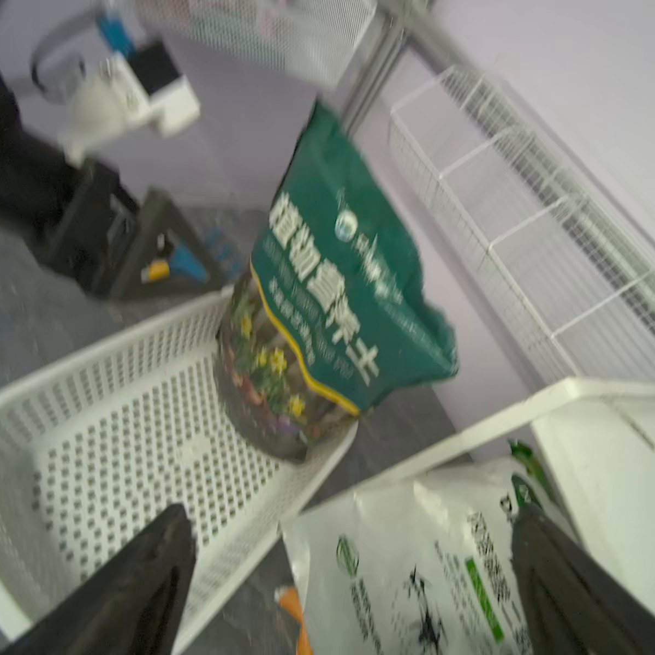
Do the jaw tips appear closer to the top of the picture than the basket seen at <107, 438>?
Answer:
No.
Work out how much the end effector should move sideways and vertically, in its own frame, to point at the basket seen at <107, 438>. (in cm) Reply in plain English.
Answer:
Aligning the claw with the basket seen at <107, 438> in the gripper's own frame takes 25.8cm to the left and 19.2cm down.
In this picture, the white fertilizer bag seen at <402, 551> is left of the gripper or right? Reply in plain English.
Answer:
Right, as far as I can tell.
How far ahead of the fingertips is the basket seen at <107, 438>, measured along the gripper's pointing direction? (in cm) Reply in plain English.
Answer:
23.0cm in the pointing direction.
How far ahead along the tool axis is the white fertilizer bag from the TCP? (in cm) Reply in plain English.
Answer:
Approximately 12.0cm.
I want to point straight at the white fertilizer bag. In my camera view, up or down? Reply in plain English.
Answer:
Down, in the camera frame.
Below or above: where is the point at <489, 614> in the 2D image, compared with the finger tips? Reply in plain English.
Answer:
In the 2D image, the point at <489, 614> is below the finger tips.
